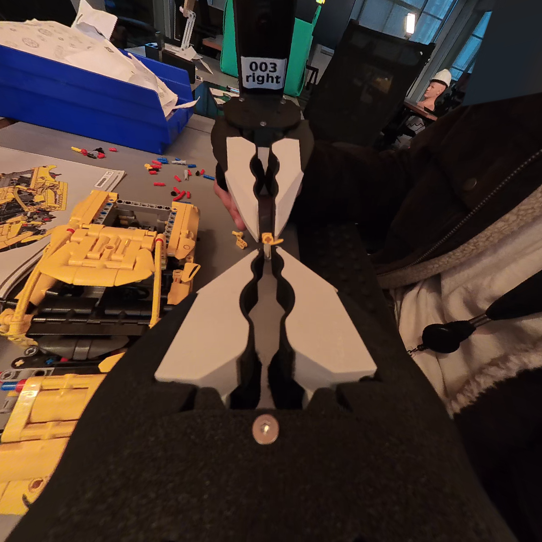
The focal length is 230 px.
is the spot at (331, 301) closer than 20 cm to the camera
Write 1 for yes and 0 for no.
1

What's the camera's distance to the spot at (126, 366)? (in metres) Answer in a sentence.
From the lens, the spot at (126, 366) is about 0.066 m away.

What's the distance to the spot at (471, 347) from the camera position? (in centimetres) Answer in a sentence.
The estimated depth of the spot at (471, 347) from the camera is 23.3 cm.

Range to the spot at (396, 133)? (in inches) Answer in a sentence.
Seen from the camera, the spot at (396, 133) lies at a depth of 122.8 in.

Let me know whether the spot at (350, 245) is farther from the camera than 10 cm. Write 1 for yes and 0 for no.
1

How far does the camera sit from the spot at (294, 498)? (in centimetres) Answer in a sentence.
From the viewpoint of this photo, the spot at (294, 498) is 4.1 cm away.

